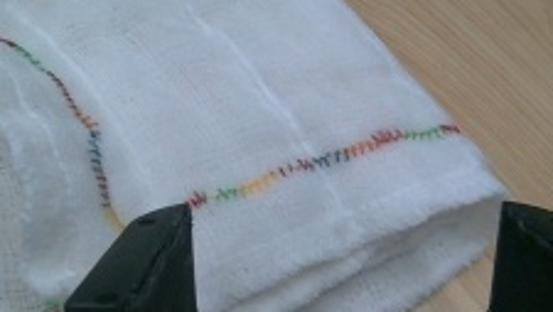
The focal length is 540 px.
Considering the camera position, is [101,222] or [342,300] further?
[342,300]

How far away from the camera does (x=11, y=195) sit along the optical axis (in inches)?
6.27

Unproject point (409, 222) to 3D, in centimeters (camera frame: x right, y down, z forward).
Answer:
(3.9, 2.0, 15.5)

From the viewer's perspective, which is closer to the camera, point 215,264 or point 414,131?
point 215,264

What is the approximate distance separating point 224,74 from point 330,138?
0.129ft

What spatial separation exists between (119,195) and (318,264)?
59mm

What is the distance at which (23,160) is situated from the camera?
0.413ft

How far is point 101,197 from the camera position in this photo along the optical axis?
0.143 meters

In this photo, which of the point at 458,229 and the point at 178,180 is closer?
the point at 178,180

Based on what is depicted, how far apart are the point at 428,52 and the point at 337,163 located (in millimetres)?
101

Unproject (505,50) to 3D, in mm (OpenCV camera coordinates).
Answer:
(106, -49, 247)

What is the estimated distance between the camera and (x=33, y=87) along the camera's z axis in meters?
0.144

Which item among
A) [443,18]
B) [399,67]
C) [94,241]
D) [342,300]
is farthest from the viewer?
[443,18]

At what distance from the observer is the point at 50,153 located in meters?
0.131

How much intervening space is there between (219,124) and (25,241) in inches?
2.54

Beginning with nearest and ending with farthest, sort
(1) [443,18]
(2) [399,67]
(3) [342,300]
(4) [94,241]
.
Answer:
(4) [94,241] < (3) [342,300] < (2) [399,67] < (1) [443,18]

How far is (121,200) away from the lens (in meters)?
0.148

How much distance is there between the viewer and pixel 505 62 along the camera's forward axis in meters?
0.242

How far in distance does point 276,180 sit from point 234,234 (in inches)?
0.84

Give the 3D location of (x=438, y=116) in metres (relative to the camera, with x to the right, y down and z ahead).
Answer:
(0.054, -0.013, 0.176)

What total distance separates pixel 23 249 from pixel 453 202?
117 mm

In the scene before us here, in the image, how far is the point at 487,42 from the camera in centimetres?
24.8

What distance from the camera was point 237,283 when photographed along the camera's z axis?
5.62 inches
